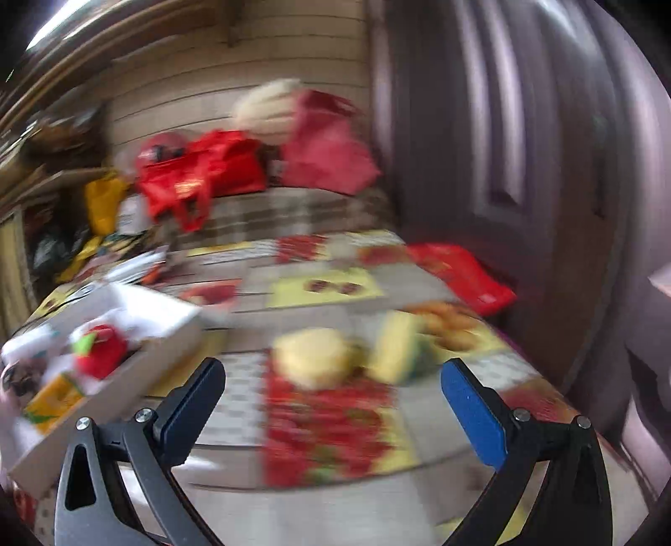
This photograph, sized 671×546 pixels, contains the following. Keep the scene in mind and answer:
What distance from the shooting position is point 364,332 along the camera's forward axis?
286mm

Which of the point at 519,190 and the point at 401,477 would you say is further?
the point at 519,190

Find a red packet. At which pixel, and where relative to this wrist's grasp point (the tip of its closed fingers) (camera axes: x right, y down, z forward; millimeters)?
(461, 273), offset (340, -64, 497)

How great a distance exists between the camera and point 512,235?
501 millimetres

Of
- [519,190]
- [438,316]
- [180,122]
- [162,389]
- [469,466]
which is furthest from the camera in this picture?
[180,122]

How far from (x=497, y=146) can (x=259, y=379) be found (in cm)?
70.5

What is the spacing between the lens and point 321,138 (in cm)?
64.8

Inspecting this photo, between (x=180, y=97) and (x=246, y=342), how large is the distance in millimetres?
1138

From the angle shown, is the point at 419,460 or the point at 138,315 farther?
the point at 138,315

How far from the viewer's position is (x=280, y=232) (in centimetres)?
72.5

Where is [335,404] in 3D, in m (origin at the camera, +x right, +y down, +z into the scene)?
(0.002, 0.098, 0.196)

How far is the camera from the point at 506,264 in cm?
53.1

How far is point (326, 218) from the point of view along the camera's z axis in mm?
703

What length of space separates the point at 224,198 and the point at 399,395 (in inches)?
27.17

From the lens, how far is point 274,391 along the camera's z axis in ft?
0.686

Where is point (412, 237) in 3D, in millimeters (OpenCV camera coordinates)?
(248, -144, 771)

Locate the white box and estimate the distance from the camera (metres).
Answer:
(159, 311), 0.282 metres

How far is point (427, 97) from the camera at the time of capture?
23.55 inches

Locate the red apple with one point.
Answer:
[101,349]

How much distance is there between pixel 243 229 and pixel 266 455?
0.665m
